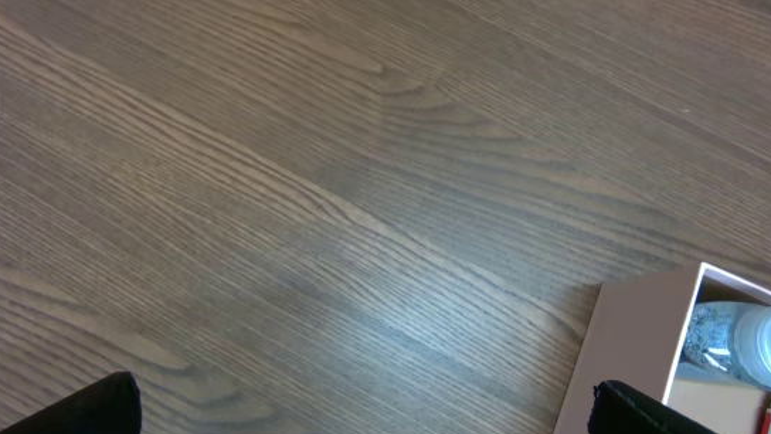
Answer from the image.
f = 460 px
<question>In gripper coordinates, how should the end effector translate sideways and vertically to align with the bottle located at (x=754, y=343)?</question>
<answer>0.203 meters to the right and 0.086 meters down.</answer>
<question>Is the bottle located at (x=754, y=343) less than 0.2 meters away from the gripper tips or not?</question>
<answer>Nope.</answer>
